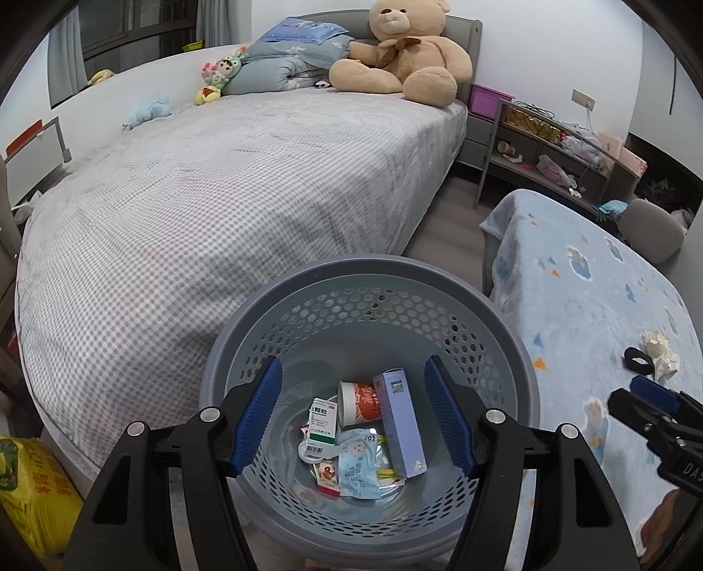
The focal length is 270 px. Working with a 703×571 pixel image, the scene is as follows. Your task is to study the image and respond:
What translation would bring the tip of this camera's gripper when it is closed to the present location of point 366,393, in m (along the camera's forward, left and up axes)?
(0.243, -0.019, -0.100)

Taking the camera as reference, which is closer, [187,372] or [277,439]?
[187,372]

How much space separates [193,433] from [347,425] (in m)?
0.336

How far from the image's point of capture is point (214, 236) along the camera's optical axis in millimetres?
220

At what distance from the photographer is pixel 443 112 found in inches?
32.35

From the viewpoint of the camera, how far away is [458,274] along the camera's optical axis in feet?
2.982

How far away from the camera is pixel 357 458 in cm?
32.9

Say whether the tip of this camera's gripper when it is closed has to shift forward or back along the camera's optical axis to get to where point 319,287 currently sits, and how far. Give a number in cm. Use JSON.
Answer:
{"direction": "forward", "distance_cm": 13.7}

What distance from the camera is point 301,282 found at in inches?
9.92

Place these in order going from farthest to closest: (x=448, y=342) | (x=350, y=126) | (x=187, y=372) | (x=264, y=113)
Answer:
1. (x=264, y=113)
2. (x=350, y=126)
3. (x=448, y=342)
4. (x=187, y=372)

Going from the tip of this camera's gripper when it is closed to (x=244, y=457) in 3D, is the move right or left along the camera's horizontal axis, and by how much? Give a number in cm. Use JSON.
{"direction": "left", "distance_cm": 3.2}

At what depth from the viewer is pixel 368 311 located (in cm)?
30.8

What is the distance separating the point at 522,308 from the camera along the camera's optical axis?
267 millimetres

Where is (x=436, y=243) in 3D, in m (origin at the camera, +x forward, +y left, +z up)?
(1.020, -0.332, 0.223)

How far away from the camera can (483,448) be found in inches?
2.52

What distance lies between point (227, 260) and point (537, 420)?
28.9 cm

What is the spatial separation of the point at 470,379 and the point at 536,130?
173.3 cm

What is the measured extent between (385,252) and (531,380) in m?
0.435

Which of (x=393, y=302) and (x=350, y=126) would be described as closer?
(x=393, y=302)

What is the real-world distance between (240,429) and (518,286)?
338mm

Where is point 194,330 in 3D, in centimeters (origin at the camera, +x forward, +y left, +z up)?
(19.5, 13.1, -2.5)

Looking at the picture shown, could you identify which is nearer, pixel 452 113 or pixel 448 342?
pixel 448 342

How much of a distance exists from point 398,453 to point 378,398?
8.4 centimetres

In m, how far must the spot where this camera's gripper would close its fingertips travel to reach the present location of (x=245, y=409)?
0.062

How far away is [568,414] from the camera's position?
0.181m

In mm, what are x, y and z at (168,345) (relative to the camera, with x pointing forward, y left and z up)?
(177, 146, -37)

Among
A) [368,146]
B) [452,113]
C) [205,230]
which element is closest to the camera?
[205,230]
